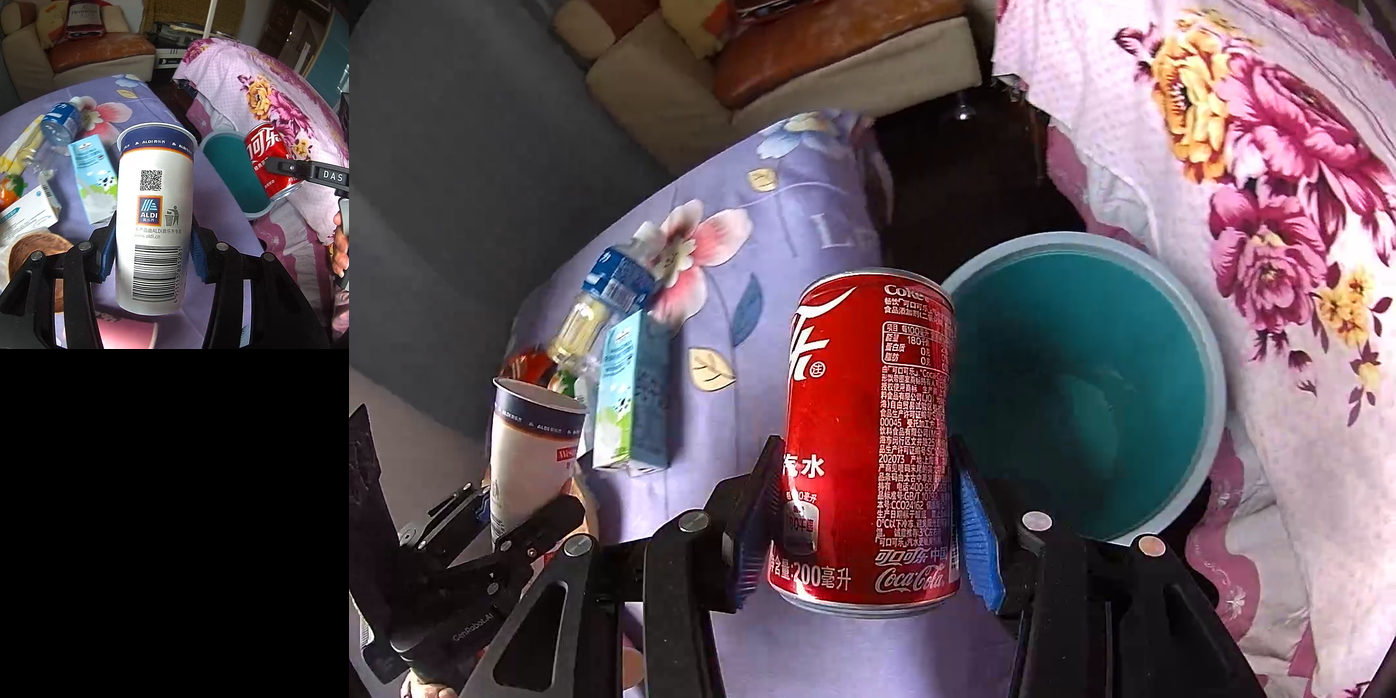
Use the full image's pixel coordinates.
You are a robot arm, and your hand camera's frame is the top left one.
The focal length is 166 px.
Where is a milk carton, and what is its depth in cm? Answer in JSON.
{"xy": [95, 177], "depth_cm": 19.4}
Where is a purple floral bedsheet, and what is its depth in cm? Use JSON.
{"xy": [146, 102], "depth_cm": 32.7}
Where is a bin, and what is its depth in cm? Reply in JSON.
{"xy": [232, 172], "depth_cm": 49.5}
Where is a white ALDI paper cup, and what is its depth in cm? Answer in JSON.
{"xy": [154, 214], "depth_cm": 8.4}
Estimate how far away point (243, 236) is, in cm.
20.9
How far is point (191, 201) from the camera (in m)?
0.097
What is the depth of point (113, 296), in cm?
15.6
